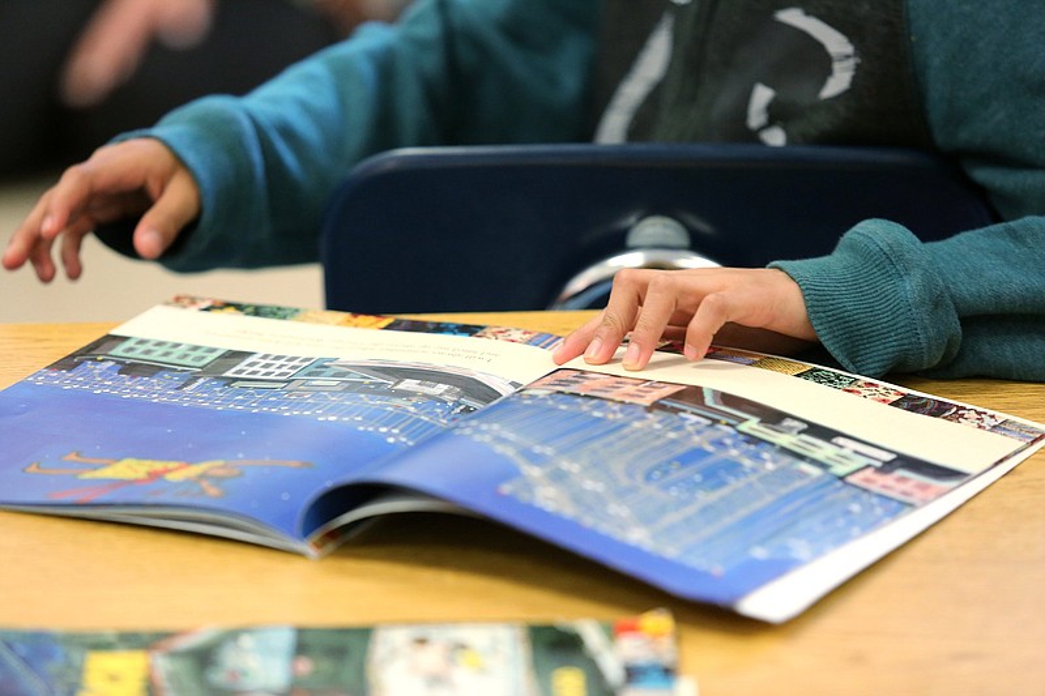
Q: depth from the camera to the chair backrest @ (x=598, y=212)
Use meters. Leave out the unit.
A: 1.032
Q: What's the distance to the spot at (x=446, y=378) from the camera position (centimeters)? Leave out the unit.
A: 80.2
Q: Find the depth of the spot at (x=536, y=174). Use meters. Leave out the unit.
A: 1.023
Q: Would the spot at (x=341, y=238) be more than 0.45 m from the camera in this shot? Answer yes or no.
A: yes
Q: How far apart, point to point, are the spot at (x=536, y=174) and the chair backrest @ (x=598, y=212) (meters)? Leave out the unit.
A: 0.044
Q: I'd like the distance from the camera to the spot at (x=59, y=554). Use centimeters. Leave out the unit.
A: 69.6
